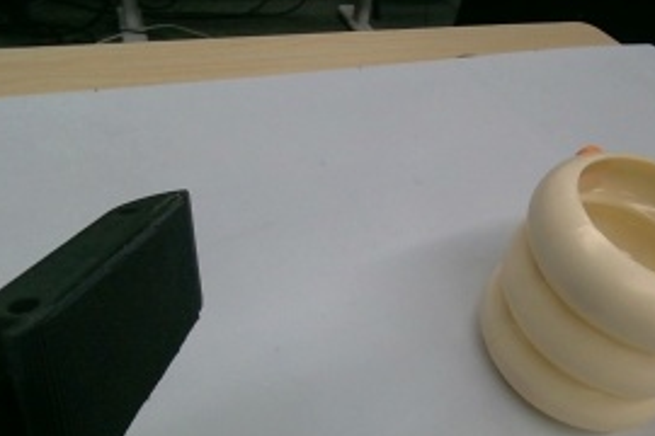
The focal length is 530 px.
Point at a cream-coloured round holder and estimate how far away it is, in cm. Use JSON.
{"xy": [600, 352], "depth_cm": 20.7}
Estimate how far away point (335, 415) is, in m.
0.229
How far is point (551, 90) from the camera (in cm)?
49.2
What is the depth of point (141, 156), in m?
0.318
